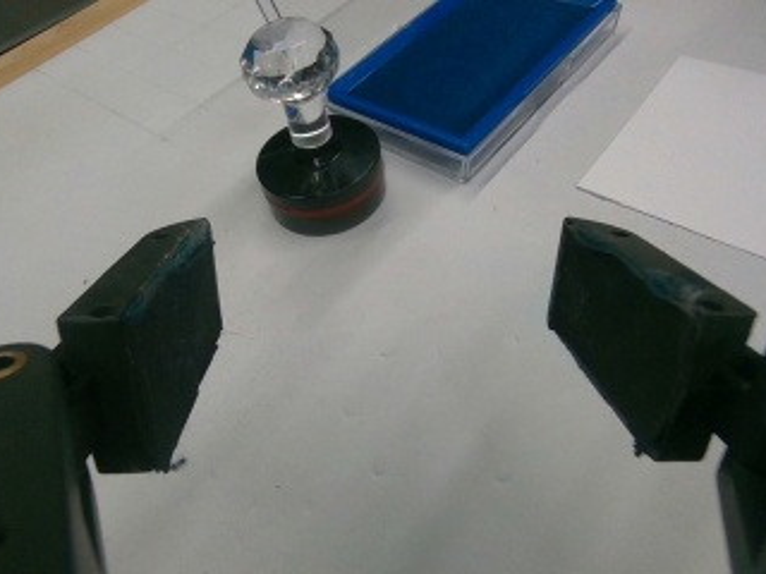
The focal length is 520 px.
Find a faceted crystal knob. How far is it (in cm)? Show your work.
Position in the image: (290, 53)
Edges: (272, 101), (336, 50)
Apparent span = √((336 - 272)² + (101 - 50)²) = 82 px
Physical span ≈ 2.9 cm
Depth = focal length × physical span / apparent span = 520 × 2.9 / 82 = 18.4 cm
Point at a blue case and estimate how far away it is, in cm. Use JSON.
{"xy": [441, 89], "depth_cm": 24.1}
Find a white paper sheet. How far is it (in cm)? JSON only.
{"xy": [733, 159], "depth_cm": 20.8}
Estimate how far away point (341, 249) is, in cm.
21.1
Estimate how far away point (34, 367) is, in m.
0.069
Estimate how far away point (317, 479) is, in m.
0.159
